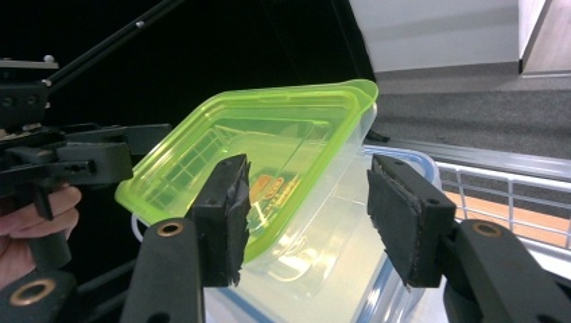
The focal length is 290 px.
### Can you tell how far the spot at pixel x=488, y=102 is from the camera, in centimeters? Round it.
approx. 141 cm

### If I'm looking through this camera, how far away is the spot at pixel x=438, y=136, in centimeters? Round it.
approx. 142 cm

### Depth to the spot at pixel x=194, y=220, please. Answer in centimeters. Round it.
approx. 7 cm

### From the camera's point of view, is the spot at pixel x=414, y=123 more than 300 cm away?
no

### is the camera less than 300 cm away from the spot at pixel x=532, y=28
yes

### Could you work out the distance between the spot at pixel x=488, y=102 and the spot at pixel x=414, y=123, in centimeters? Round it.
approx. 34 cm

